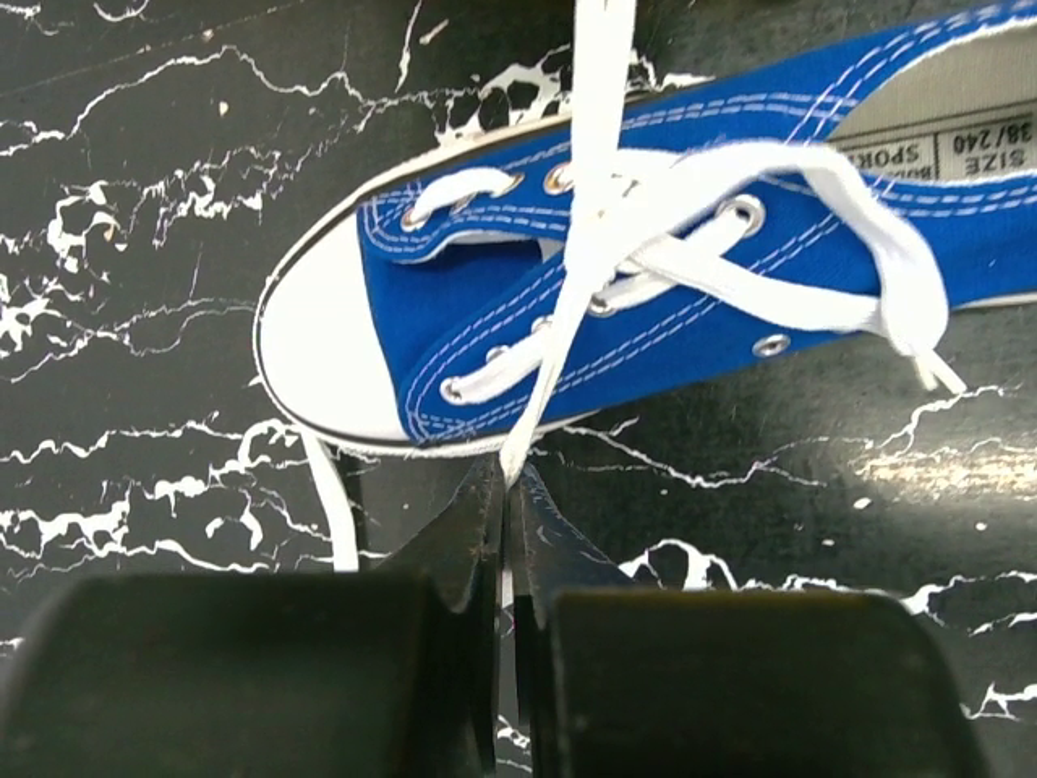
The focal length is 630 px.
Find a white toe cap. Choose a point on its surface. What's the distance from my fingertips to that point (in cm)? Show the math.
Where the fingertips would meet: pixel (512, 477), depth ≈ 14.9 cm
White toe cap: pixel (321, 363), depth ≈ 18.6 cm
Ahead = object depth − fingertip depth = 18.6 − 14.9 = 3.7 cm
Right of the fingertips ≈ -5.7 cm
Down from the fingertips ≈ -2.8 cm
Straight-line distance = √(ahead² + right² + down²) = √(3.7² + (-5.7)² + (-2.8)²) = 7.3 cm
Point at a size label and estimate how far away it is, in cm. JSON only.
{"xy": [989, 145], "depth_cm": 14.6}
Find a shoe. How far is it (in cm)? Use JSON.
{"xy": [527, 279], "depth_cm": 14.9}
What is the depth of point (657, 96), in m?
0.136
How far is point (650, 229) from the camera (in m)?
0.122
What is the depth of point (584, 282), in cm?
13.0
